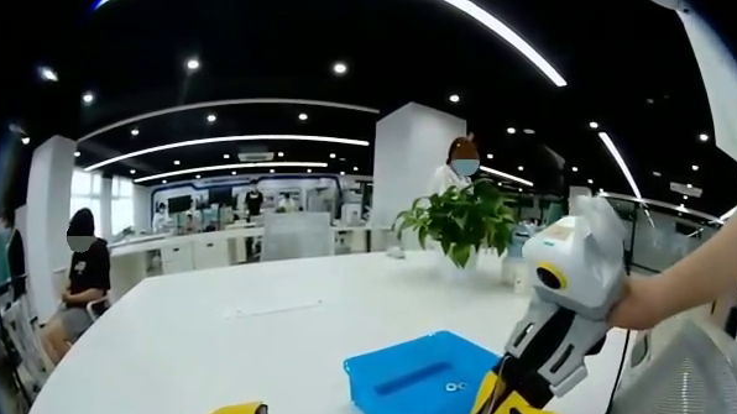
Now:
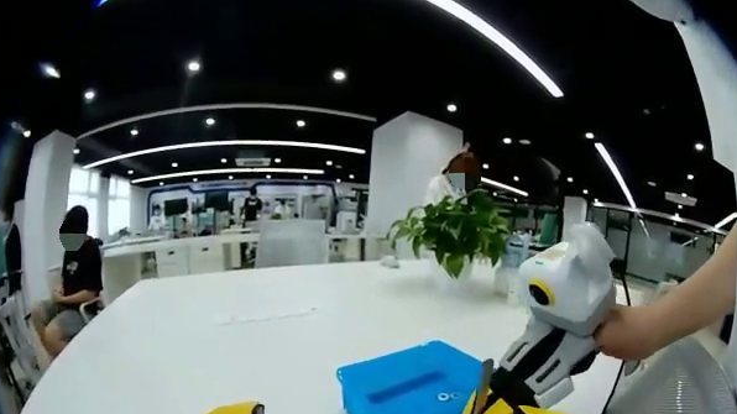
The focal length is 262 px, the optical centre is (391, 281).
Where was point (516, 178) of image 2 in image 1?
[520, 168]
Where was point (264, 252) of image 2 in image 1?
[269, 246]
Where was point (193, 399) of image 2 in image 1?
[198, 396]
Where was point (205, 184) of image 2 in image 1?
[209, 181]
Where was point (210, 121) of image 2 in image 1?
[211, 118]
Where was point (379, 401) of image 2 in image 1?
[386, 392]
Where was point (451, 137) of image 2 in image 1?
[455, 127]
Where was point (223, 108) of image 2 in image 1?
[223, 104]
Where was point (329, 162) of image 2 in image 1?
[333, 155]
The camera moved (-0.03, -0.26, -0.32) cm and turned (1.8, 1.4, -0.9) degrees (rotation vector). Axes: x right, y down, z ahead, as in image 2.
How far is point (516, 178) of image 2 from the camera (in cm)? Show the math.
Match in image 1: (520, 168)
Lens distortion: too large to triangulate
Estimated depth ≈ 434.3 cm
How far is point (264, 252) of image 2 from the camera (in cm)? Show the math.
Match in image 1: (269, 246)
Lens distortion: too large to triangulate
Estimated depth ≈ 147.0 cm
